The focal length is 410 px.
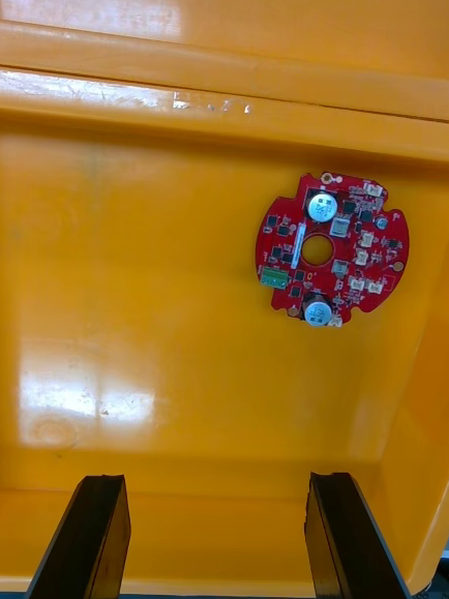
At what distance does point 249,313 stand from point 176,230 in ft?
0.24

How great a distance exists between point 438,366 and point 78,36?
10.54 inches

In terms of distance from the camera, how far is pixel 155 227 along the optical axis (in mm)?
244

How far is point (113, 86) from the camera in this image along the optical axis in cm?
15.9

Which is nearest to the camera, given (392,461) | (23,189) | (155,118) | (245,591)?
(155,118)

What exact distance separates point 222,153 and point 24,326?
0.550 feet

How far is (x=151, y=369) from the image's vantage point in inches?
11.04

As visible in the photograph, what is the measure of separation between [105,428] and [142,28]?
25.6 cm

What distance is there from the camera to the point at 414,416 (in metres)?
0.28

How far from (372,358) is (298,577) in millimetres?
159

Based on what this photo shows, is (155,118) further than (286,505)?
No

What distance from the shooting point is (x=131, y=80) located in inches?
6.26

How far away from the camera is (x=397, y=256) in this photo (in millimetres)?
245

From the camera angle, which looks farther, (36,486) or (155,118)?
(36,486)

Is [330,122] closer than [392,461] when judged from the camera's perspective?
Yes

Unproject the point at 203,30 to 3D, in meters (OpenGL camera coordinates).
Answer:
(-0.011, 0.140, -0.208)

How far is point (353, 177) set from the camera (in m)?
0.23

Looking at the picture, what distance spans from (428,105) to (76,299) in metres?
0.22

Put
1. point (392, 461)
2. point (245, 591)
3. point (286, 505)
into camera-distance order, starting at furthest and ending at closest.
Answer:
point (286, 505) → point (392, 461) → point (245, 591)

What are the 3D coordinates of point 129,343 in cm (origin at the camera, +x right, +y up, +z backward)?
(-6.3, -3.0, -27.2)

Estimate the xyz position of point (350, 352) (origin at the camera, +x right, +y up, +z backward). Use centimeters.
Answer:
(8.7, -3.7, -28.4)

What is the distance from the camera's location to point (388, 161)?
0.746 feet

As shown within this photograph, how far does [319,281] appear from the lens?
254 mm
